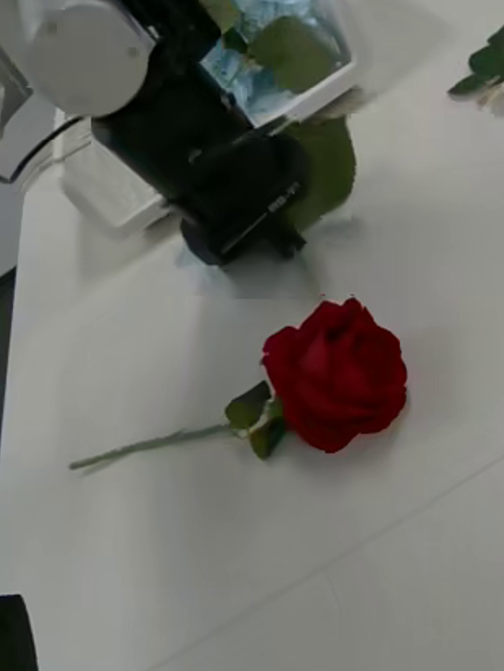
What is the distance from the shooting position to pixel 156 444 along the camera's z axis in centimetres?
53.7

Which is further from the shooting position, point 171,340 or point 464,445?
point 171,340

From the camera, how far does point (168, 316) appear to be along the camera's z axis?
63.8 cm

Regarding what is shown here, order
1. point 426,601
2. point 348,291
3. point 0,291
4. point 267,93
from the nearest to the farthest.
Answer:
point 426,601, point 348,291, point 267,93, point 0,291

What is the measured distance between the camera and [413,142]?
23.00 inches

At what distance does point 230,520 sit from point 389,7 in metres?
0.66

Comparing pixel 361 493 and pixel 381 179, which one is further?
pixel 381 179

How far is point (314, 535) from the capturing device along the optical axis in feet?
1.33

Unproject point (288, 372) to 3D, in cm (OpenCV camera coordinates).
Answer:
(2.4, 2.4, 41.7)

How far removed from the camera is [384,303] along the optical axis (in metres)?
0.49

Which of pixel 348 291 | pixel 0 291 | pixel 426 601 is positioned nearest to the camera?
pixel 426 601

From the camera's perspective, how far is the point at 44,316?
783 mm

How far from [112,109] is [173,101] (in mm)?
48

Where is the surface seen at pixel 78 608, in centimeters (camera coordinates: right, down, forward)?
(-12.4, 19.7, 47.9)

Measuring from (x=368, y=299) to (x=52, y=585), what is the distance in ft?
1.08

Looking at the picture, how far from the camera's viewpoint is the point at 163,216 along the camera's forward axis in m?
0.77

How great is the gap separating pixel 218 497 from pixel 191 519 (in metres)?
0.03

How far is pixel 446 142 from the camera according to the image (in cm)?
55.8

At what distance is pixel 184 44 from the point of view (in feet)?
1.29

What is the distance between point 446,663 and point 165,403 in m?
0.31

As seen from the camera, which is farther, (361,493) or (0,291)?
(0,291)

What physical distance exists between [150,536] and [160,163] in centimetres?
26.9

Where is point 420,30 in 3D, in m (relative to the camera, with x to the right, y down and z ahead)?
(0.193, -0.351, 0.701)
